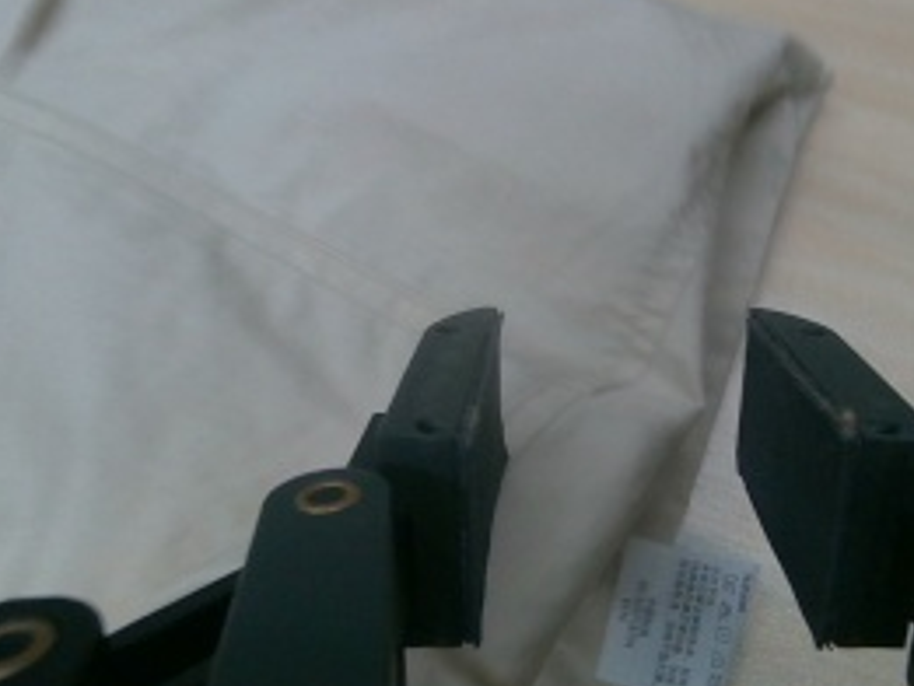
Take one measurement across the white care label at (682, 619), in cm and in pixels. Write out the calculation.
Actual span: about 2.5 cm
Edge pixels: (613, 602), (745, 635)
Span in pixels = sqrt((745 - 613)^2 + (635 - 602)^2) = 136 px
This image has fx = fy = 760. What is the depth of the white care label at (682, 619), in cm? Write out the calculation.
Depth = focal length * actual span / span in pixels = 760 * 2.5 / 136 = 14.0 cm
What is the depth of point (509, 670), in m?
0.138
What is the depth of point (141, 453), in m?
0.157
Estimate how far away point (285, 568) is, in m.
0.058
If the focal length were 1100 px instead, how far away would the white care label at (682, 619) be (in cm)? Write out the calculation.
Depth = focal length * actual span / span in pixels = 1100 * 2.5 / 136 = 20.2 cm
